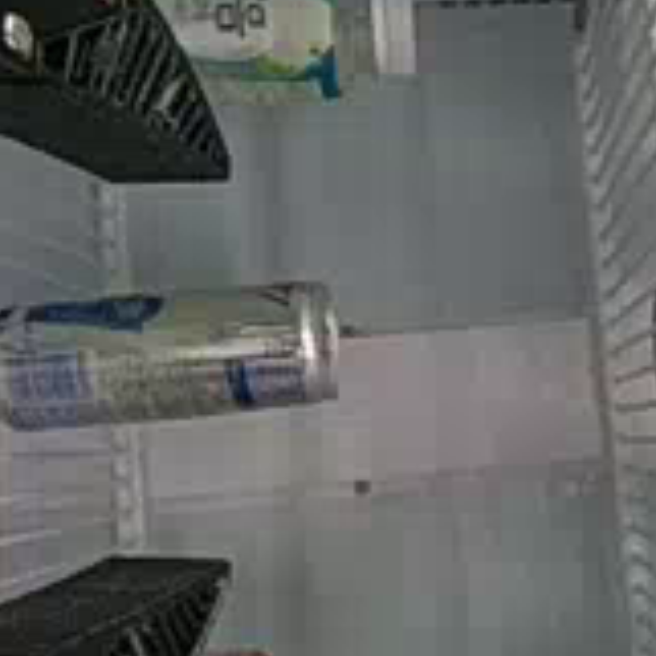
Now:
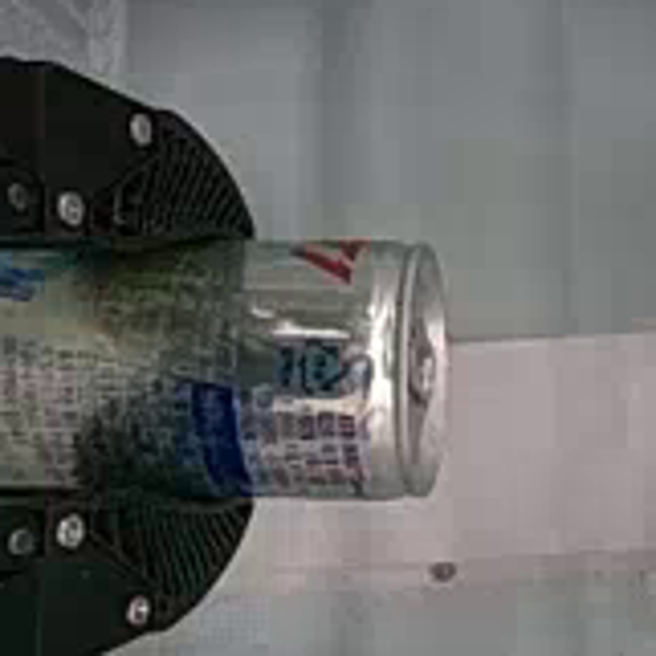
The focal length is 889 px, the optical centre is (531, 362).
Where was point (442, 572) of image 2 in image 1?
[362, 488]
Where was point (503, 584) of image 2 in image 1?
[403, 492]
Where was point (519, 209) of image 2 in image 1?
[405, 245]
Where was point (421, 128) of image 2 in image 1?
[336, 190]
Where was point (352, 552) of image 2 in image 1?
[302, 476]
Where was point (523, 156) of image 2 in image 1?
[406, 209]
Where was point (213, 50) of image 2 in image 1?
hidden
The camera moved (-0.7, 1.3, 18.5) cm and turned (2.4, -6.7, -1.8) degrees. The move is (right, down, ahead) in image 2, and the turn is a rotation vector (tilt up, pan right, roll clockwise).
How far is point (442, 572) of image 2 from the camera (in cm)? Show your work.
In image 1: (362, 488)
Lens distortion: small
With the camera's turn undone = (362, 488) rotated by (-2.4, 6.7, 1.8) degrees = (463, 520)
Shift in y = 520 - 572 = -52 px
Pixels from centre = 520 - 362 = 158 px
Depth = (focal length × move down - pixels from centre × move ahead) / shift = (889 × 1.3 - 158 × 18.5) / (-52) = (1155.7 - 2923) / (-52) = -1767.3 / (-52) = 34.0 cm
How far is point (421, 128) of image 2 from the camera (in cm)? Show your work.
In image 1: (336, 190)
Lens distortion: small
With the camera's turn undone = (336, 190) rotated by (-2.4, 6.7, 1.8) degrees = (448, 227)
Shift in y = 227 - 128 = 99 px
Pixels from centre = 227 - 362 = -135 px
Depth = (focal length × move down - pixels from centre × move ahead) / shift = (889 × 1.3 - (-135) × 18.5) / 99 = (1155.7 - (-2497.5)) / 99 = 3653.2 / 99 = 36.9 cm
